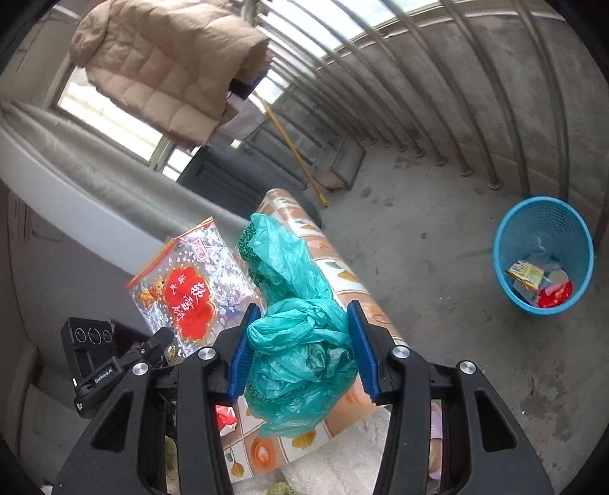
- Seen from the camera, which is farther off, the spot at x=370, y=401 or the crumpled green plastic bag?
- The spot at x=370, y=401.
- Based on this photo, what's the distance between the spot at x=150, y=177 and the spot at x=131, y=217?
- Approximately 218 millimeters.
